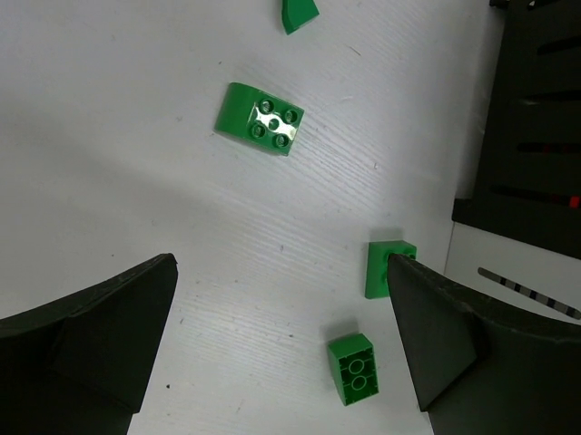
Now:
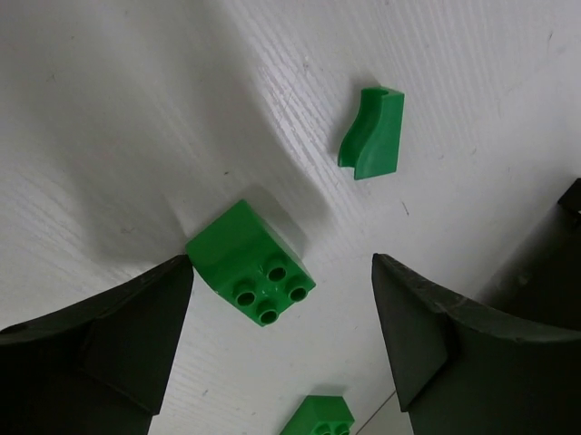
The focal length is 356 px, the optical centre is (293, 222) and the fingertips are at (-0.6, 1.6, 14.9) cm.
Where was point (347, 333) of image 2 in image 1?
[369, 172]
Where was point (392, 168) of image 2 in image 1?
[314, 12]
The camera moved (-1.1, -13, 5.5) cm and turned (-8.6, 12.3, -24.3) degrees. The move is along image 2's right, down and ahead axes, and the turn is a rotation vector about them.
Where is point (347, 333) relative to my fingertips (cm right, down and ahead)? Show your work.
In image 1: (369, 172)
Lens distortion: small
With the camera's turn undone = (369, 172) rotated by (8.6, -12.3, 24.3) degrees = (319, 140)
Parallax in y = 140 - 333 = -193 px
Pixels from centre = 140 - 222 = -82 px
Depth = (focal length * move down - pixels from centre * move ahead) / parallax = (356 * (-13) - (-82) * 5.5) / (-193) = (-4628 - (-451)) / (-193) = -4177 / (-193) = 21.6 cm
Right of the camera = (x - centre x) * depth / focal length = (347 - 293) * 21.6 / 356 = 3.3 cm
Down from the camera = (y - centre y) * depth / focal length = (333 - 222) * 21.6 / 356 = 6.7 cm
From the fingertips = (right, down, depth) - fingertips = (3.3, 6.7, 21.6) - (-0.6, 1.6, 14.9) = (3.9, 5.1, 6.7) cm
Would the fingertips close on that exact spot? no
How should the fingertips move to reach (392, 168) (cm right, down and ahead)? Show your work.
In image 1: (314, 12)
Lens distortion: small
With the camera's turn undone = (314, 12) rotated by (8.6, -12.3, 24.3) degrees = (342, -47)
Parallax in y = -47 - 168 = -215 px
Pixels from centre = -47 - 222 = -269 px
Depth = (focal length * move down - pixels from centre * move ahead) / parallax = (356 * (-13) - (-269) * 5.5) / (-215) = (-4628 - (-1479.5)) / (-215) = -3148.5 / (-215) = 14.6 cm
Right of the camera = (x - centre x) * depth / focal length = (392 - 293) * 14.6 / 356 = 4.1 cm
Down from the camera = (y - centre y) * depth / focal length = (168 - 222) * 14.6 / 356 = -2.2 cm
From the fingertips = (right, down, depth) - fingertips = (4.1, -2.2, 14.6) - (-0.6, 1.6, 14.9) = (4.7, -3.8, -0.3) cm
Would the fingertips close on that exact spot? no
